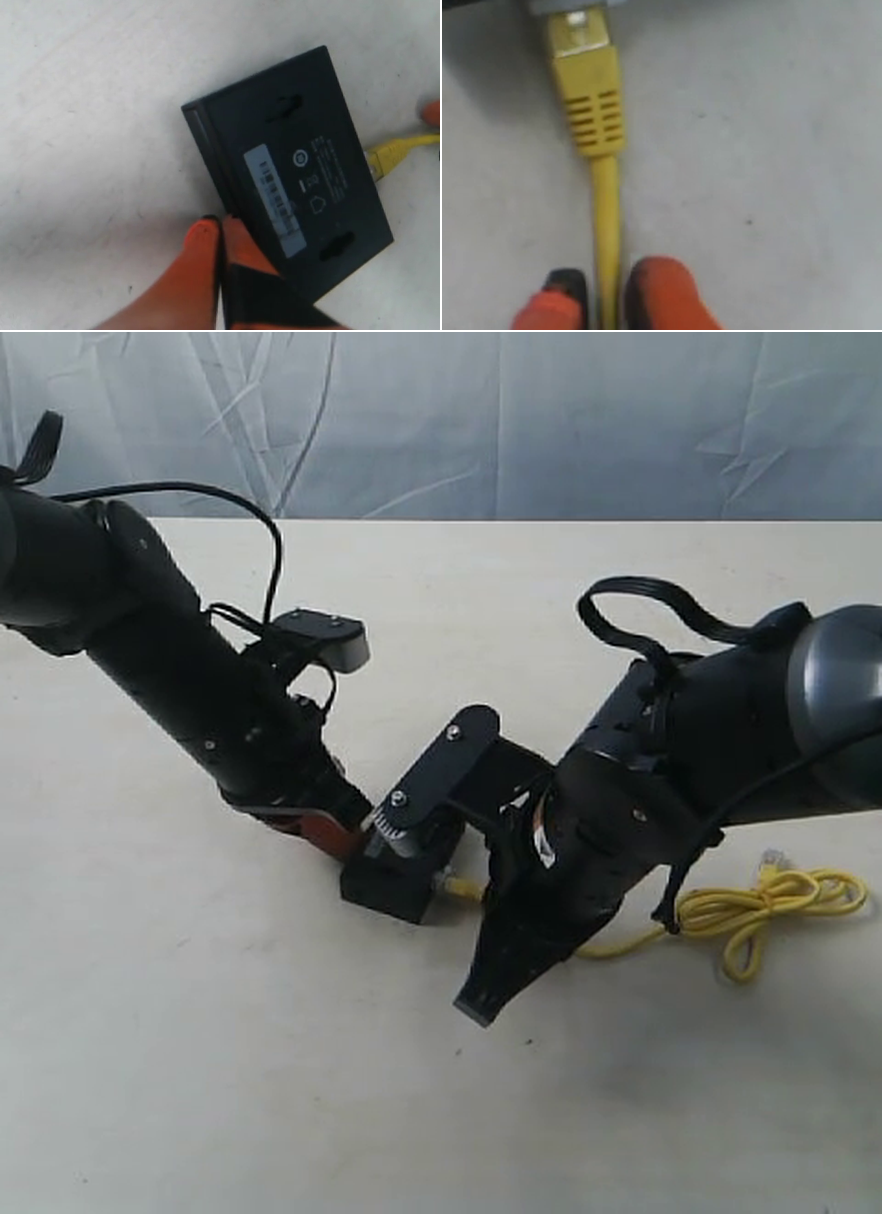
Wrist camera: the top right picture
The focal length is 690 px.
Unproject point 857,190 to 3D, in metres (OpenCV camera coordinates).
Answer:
(0.042, 0.005, 0.153)

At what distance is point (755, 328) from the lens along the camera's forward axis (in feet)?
0.488

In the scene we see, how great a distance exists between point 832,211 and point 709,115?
34 millimetres

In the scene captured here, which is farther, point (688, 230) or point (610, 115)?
point (688, 230)

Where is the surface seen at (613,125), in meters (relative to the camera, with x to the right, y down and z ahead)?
(-0.008, -0.007, 0.117)

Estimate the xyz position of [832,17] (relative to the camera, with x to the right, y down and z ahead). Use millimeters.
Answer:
(36, -31, 148)

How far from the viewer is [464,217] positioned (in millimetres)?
130

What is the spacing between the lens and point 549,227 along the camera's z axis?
0.135 m

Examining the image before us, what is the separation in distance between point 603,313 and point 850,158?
6.4 centimetres

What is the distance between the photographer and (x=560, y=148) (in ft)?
0.440

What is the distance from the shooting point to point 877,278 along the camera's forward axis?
15.5cm

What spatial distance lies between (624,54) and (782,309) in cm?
6.3

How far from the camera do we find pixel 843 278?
0.503 feet

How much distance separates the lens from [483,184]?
13.1 cm

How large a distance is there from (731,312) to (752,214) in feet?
0.068

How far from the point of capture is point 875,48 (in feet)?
0.496

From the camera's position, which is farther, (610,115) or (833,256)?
(833,256)

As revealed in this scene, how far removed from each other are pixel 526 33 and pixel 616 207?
0.125ft

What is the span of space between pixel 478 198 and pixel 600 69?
0.126 ft

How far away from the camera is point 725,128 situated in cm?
14.3

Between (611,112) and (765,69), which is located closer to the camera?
(611,112)
